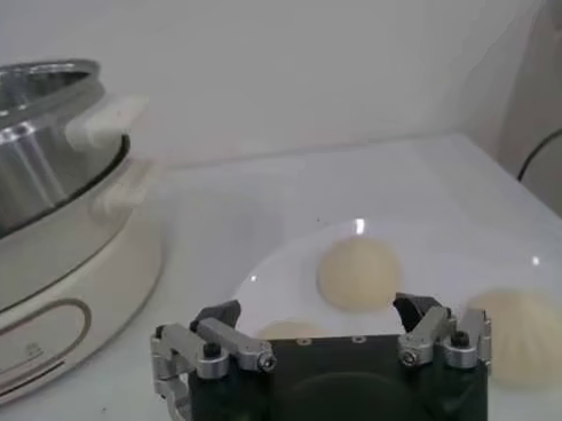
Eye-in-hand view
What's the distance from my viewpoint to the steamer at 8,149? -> I'd say 25.4 cm.
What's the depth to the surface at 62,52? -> The depth is 55.9 cm.
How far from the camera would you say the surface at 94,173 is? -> I'd estimate 31.1 cm.
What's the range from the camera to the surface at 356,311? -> Roughly 35.2 cm.
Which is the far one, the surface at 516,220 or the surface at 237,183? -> The surface at 237,183.
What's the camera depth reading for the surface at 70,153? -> The surface at 70,153 sits about 28.9 cm away.
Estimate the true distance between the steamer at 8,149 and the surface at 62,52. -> I'd say 38.3 cm.
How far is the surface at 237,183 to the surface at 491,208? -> The distance is about 35.8 cm.
